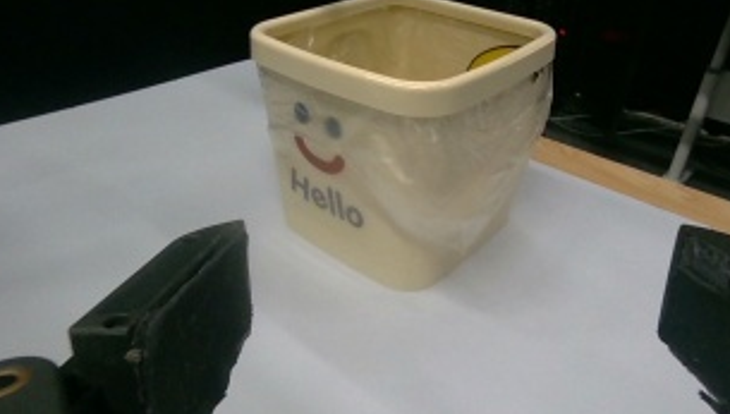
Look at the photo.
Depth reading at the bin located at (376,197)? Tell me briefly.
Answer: About 31.3 centimeters from the camera.
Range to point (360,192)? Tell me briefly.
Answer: 32.2 centimeters from the camera.
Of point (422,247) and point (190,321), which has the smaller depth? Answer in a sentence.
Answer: Point (190,321) is the nearer one.
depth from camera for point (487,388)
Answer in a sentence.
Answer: I'd estimate 28.3 centimeters.
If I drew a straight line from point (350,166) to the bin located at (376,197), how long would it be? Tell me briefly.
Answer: Best guess: 2.5 centimeters.
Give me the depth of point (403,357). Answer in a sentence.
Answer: It's roughly 30.4 centimeters from the lens.
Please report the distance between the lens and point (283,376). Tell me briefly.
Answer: Roughly 29.3 centimeters from the viewpoint.
